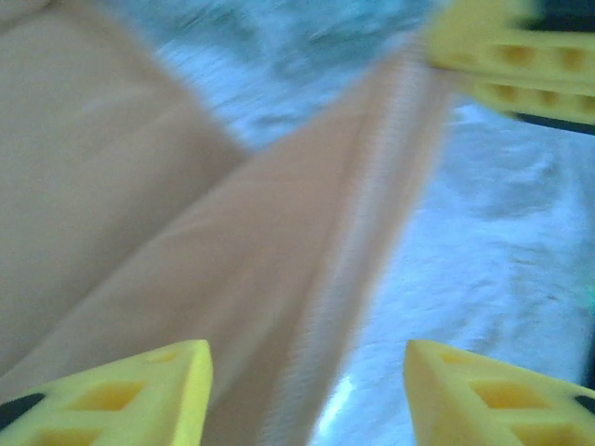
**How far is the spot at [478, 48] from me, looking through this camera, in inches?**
4.0 inches.

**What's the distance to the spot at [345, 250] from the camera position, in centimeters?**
21.6 centimeters.

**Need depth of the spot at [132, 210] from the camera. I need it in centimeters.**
16.7 centimeters.

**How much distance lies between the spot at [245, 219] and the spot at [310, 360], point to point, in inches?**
3.1 inches.

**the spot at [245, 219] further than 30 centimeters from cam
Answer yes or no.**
No.

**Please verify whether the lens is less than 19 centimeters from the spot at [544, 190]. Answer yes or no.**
No.

